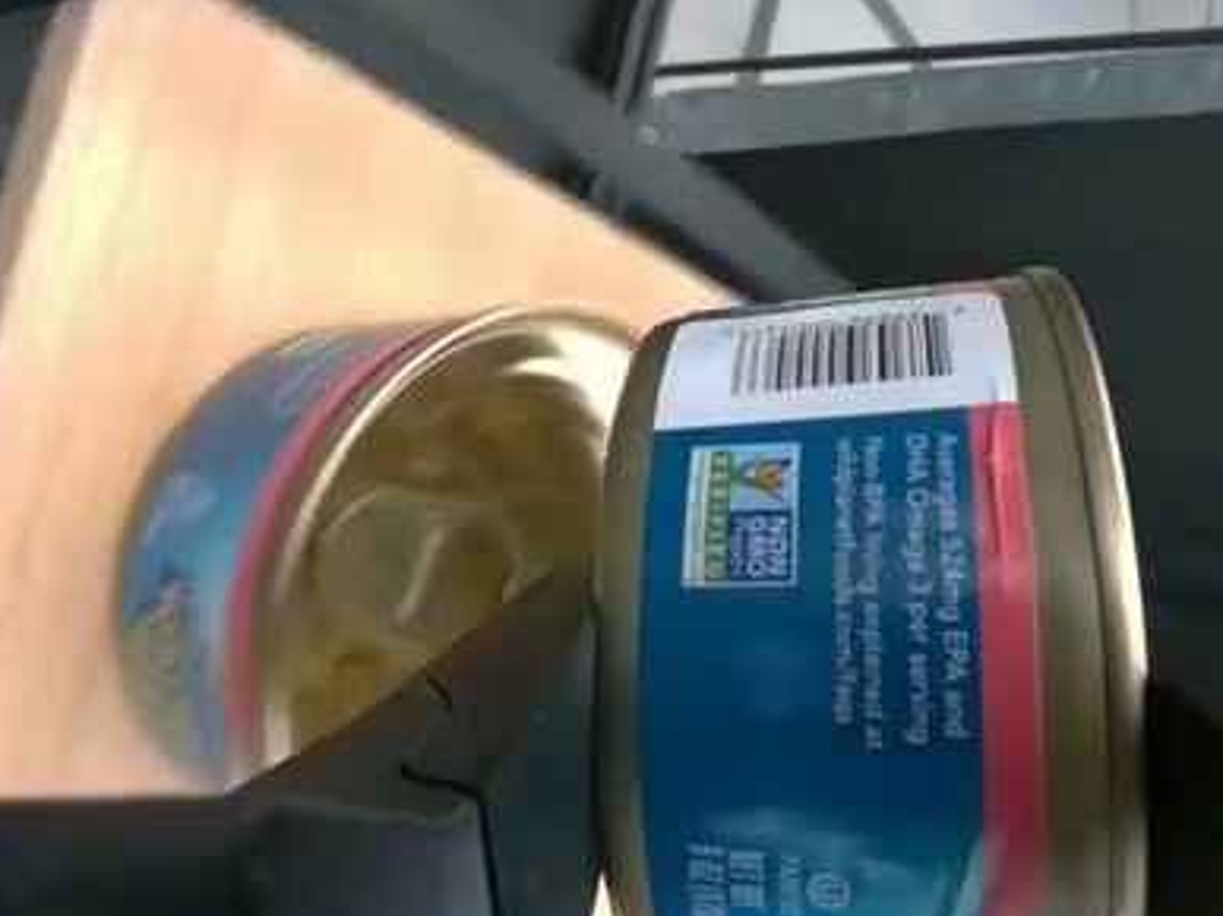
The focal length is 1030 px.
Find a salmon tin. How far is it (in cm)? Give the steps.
Location: (873, 668)
Edges: (603, 633), (1140, 626)
Span in the image = √((1140 - 603)² + (633 - 626)²) = 537 px
Real span ≈ 4.4 cm
Distance from the camera = focal length × real span / span in the image = 1030 × 4.4 / 537 = 8.4 cm
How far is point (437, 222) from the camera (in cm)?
17.0
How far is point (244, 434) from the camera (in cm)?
13.1
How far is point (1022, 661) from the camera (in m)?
0.080
